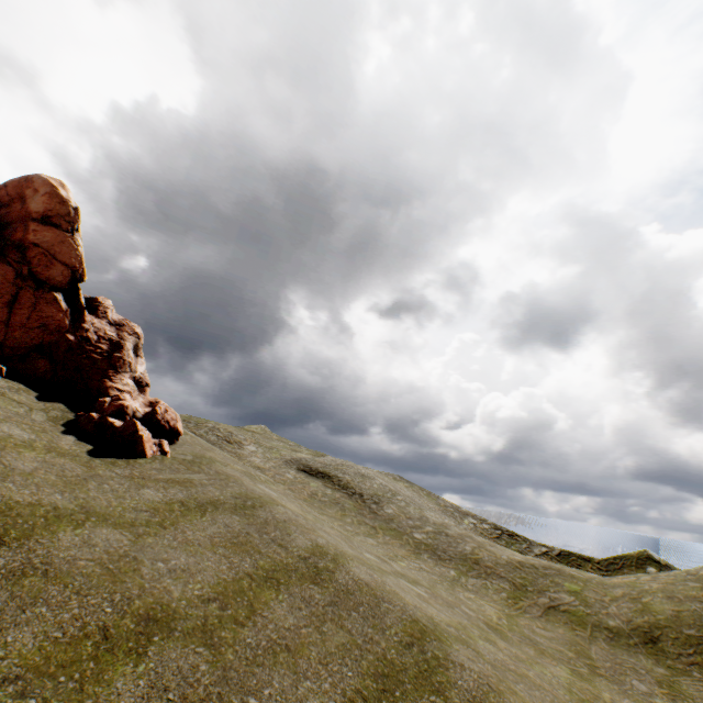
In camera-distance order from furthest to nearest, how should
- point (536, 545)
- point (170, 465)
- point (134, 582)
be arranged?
point (536, 545)
point (170, 465)
point (134, 582)

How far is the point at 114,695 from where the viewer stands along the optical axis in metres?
4.71

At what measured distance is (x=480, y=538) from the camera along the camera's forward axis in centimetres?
2878

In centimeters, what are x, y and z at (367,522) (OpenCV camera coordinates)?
(118, 1269, 2611)

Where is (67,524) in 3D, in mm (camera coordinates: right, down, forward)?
(-5730, 3491, 7094)

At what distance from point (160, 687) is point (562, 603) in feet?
74.2

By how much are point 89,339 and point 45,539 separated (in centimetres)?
1091

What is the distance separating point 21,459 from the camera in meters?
8.34

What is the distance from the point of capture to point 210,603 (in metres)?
6.77

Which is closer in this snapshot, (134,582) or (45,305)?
(134,582)

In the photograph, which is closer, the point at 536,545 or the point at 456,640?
the point at 456,640

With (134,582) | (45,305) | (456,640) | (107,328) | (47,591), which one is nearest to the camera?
(47,591)

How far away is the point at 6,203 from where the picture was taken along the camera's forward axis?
1393 centimetres

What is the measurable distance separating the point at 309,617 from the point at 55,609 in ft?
14.7

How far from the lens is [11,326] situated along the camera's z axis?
12.8 meters

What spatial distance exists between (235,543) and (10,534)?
445 cm

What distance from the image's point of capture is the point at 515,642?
1438cm

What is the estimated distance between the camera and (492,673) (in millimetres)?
8031

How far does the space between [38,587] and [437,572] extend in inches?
810

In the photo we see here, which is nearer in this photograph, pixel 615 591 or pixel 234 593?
pixel 234 593

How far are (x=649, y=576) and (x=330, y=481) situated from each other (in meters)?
23.9

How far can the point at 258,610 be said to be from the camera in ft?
23.2

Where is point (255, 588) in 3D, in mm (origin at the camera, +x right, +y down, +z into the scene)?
(-2087, 5140, 7633)
